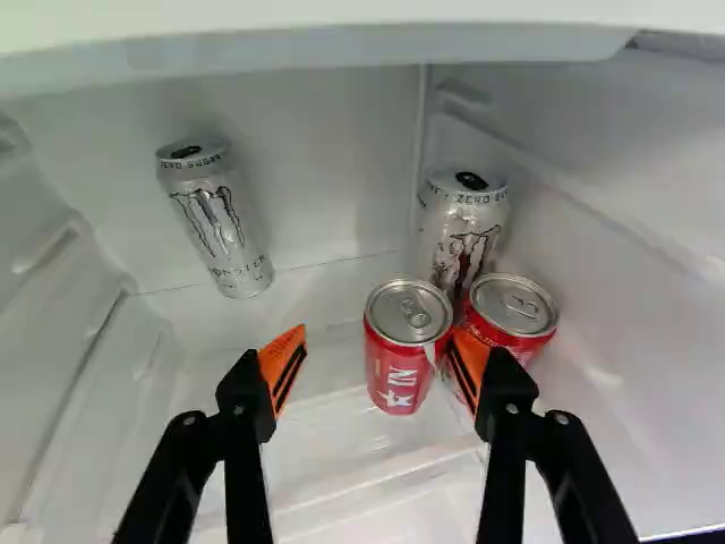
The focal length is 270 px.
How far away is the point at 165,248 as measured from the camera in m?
0.31

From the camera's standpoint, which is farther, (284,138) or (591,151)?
(284,138)

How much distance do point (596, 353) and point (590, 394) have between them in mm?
33

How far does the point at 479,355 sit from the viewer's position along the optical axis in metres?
0.15

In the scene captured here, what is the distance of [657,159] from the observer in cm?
11.7

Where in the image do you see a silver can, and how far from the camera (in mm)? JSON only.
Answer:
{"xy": [462, 228], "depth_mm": 179}

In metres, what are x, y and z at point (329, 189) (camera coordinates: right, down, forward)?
(-0.051, -0.106, 0.310)

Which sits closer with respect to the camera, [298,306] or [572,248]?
[572,248]

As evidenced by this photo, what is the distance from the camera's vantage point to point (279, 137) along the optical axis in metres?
0.27

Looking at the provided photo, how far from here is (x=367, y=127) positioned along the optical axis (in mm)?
281

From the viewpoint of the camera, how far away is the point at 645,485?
15.3cm

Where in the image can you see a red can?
[397, 373]

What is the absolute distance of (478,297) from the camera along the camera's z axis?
0.597 ft

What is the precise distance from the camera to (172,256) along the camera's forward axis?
31.3cm

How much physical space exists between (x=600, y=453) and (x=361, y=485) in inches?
6.43

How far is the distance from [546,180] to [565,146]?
0.02m

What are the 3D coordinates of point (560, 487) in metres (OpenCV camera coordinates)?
(0.071, 0.079, 0.102)
